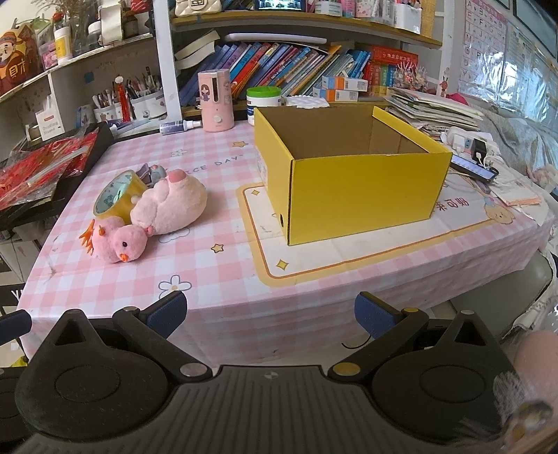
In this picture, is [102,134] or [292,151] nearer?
[292,151]

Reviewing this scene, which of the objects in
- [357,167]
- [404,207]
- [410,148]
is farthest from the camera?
[410,148]

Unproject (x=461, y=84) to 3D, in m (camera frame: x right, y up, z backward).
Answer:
(1.065, 0.822, -0.977)

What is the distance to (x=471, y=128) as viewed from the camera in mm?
587

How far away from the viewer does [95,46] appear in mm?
520

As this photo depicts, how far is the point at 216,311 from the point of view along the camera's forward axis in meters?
0.264

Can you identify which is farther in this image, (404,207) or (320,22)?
(320,22)

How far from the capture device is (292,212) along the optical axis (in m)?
0.290

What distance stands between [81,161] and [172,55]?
356 millimetres

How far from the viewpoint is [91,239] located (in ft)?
0.956

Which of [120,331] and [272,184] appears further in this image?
[272,184]

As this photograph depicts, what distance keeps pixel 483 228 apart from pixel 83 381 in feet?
1.703

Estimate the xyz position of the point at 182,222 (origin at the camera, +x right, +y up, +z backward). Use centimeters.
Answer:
(-11.5, 1.3, -32.8)

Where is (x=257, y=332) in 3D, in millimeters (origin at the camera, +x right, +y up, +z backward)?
(-14, -120, -297)

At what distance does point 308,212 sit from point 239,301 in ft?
0.409

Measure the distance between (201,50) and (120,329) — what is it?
29.82 inches

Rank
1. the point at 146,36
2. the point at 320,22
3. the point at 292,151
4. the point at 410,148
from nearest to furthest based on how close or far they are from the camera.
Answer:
1. the point at 410,148
2. the point at 292,151
3. the point at 146,36
4. the point at 320,22

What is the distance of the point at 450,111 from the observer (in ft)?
1.898

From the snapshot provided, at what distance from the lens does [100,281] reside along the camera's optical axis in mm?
279

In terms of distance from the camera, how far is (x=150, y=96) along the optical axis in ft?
2.384

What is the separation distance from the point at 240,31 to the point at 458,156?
0.705 meters

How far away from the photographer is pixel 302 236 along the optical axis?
1.044 ft

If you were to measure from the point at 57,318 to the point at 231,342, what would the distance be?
9.12 inches
